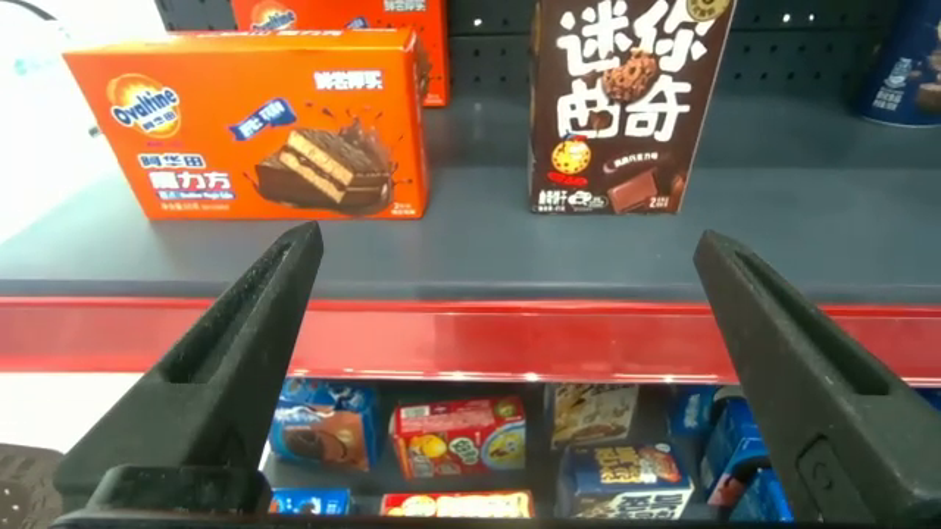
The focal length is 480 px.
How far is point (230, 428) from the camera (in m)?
0.078
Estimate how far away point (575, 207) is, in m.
0.290
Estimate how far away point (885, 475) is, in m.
0.066
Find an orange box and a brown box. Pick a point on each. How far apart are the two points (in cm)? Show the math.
Orange box: pixel (259, 122), depth ≈ 25.5 cm
Brown box: pixel (625, 52), depth ≈ 23.5 cm
Difference in the image plane ≈ 19.0 cm
Depth difference = 25.5 - 23.5 = 2.0 cm
Straight-line distance = √(difference in the image plane² + depth difference²) = √(19.0² + 2.0²) = 19.1 cm
